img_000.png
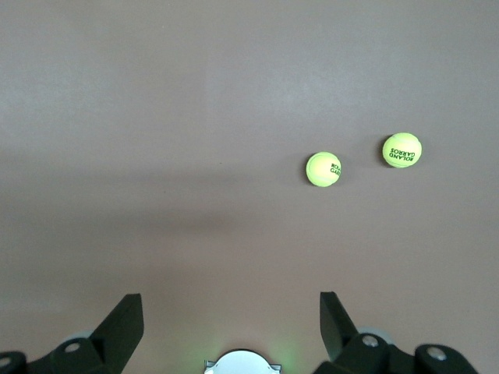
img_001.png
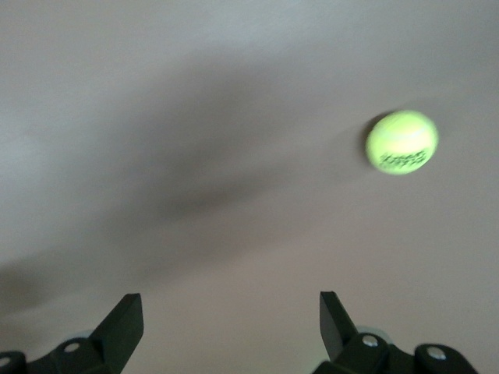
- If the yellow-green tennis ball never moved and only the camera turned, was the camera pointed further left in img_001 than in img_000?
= yes
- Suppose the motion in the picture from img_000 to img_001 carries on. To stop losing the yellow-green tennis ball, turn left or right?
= right
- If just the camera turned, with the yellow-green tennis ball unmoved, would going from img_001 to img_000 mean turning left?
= no
